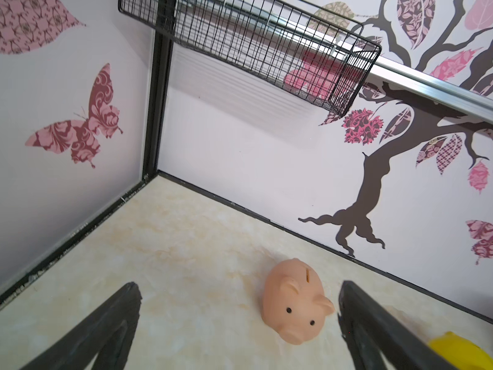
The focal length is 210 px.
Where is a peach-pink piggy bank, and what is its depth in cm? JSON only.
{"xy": [297, 307], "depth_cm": 30.4}
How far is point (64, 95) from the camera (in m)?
0.32
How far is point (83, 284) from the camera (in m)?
0.32
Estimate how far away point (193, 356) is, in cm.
29.4
